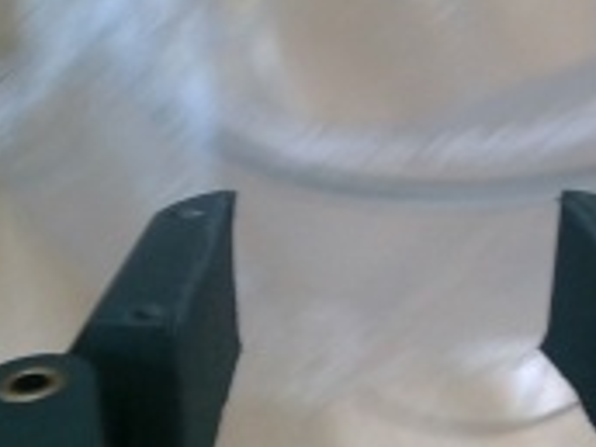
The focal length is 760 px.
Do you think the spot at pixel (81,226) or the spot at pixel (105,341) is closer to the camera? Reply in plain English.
I'd say the spot at pixel (105,341).
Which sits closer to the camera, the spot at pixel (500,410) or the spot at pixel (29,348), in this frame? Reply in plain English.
The spot at pixel (500,410), I think.
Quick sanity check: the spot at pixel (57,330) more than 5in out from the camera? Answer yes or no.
Yes
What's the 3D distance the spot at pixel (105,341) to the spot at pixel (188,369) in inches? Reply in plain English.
Roughly 0.3in.
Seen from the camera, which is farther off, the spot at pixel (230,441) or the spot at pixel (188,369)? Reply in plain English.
The more distant is the spot at pixel (230,441).
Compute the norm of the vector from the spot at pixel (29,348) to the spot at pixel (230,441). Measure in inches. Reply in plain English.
Roughly 3.8in.
